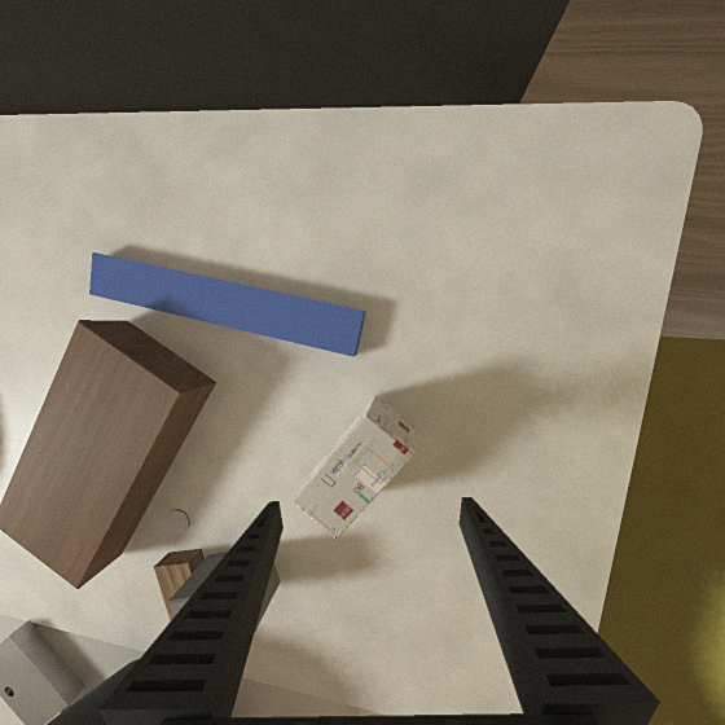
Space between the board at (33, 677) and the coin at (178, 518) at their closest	190 millimeters
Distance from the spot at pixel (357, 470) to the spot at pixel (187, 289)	162 millimeters
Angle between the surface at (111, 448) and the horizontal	0 deg
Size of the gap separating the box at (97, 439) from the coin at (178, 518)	17 millimeters
